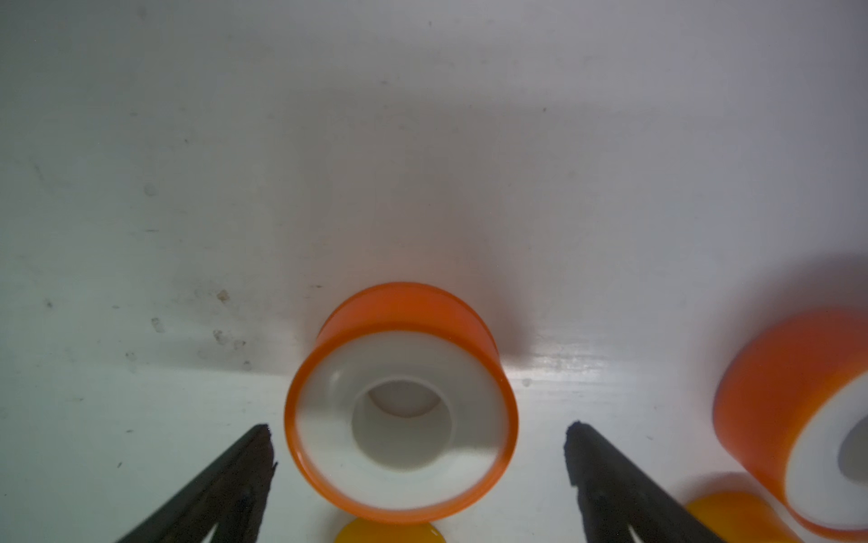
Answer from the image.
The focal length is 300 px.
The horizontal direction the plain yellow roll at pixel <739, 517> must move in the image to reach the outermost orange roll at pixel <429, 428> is left.
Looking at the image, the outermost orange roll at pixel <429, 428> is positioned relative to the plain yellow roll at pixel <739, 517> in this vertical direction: up.
